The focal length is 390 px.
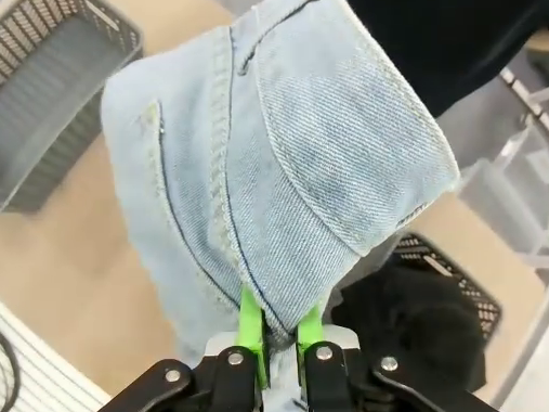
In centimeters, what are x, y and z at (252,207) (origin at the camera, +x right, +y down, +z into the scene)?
(-0.7, 0.1, 12.6)

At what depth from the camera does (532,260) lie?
1.04m

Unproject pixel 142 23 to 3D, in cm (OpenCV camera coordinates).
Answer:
(-22.1, -29.8, 57.7)

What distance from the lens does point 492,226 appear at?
5.271 feet

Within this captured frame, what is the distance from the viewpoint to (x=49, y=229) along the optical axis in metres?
0.53

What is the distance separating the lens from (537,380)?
1.44 meters

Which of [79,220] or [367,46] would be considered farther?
[79,220]

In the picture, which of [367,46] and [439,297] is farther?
[439,297]

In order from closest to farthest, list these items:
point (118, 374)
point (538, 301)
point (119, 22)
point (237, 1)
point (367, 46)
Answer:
point (367, 46) < point (119, 22) < point (118, 374) < point (538, 301) < point (237, 1)

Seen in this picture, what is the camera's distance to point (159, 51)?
0.58 m

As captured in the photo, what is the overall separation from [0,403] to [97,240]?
481 mm

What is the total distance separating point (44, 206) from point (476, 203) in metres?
1.63

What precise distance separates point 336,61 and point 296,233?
0.06 metres

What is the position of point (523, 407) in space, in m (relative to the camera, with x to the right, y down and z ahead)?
(1.146, 0.944, 1.404)

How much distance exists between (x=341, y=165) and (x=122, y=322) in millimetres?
516

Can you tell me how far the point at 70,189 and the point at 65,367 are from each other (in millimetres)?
357

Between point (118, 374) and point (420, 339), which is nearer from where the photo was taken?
point (420, 339)

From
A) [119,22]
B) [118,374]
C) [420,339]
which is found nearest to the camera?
[420,339]

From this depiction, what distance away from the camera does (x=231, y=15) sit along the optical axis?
60.3 centimetres

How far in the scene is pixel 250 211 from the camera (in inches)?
4.99

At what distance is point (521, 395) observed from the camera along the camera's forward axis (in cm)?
146.3

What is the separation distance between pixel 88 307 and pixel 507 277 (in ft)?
2.37

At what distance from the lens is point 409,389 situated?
0.09m
